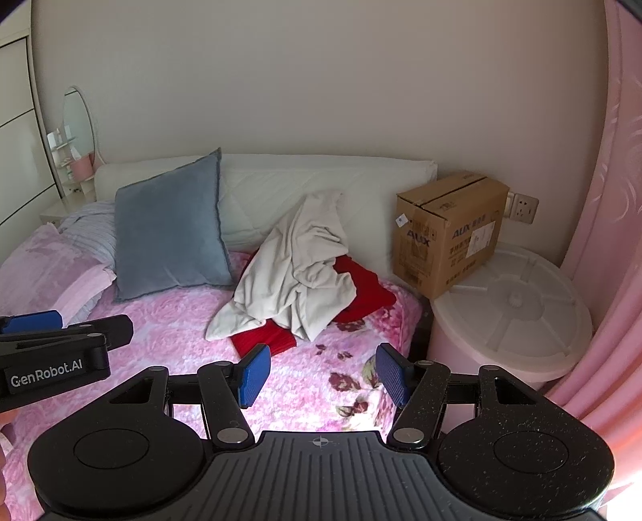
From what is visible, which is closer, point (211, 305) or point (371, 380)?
point (371, 380)

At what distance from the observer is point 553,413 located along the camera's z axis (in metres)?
0.052

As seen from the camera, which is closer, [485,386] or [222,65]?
[485,386]

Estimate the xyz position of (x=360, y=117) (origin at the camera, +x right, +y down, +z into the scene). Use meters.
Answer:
(0.119, -0.468, 0.769)

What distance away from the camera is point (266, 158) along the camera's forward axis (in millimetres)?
831

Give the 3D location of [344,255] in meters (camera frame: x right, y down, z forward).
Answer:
(0.058, -0.056, 0.688)

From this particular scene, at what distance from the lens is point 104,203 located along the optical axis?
105.9 cm

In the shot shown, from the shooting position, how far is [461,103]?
638mm

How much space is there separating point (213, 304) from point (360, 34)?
0.851m

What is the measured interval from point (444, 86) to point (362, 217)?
0.444 metres

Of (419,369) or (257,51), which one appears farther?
(257,51)

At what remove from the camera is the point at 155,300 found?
776 mm

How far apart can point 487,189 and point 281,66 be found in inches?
27.31

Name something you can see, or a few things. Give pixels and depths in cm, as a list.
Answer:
- round white tub (517, 308): 62.2 cm
- cardboard box (449, 228): 54.5 cm
- crumpled cream garment (297, 264): 65.3 cm
- red garment (361, 289): 65.8 cm
- grey-blue cushion (168, 224): 76.5 cm
- pink floral bed (168, 320): 71.3 cm

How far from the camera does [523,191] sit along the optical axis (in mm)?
700

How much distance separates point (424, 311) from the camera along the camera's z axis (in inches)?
33.52

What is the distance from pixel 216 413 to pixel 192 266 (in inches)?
30.75

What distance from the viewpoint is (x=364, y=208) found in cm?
70.6
